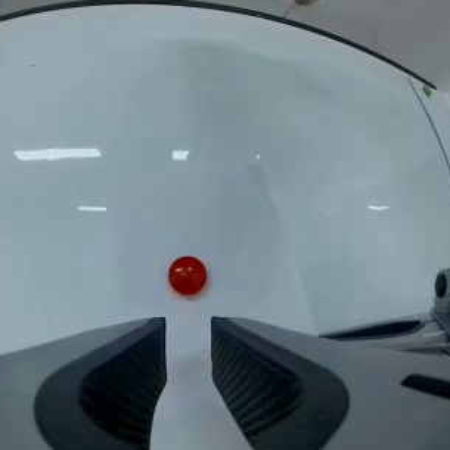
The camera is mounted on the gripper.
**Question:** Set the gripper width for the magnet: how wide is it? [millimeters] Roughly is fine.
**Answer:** 30 mm

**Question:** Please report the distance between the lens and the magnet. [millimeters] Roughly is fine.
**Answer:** 166 mm

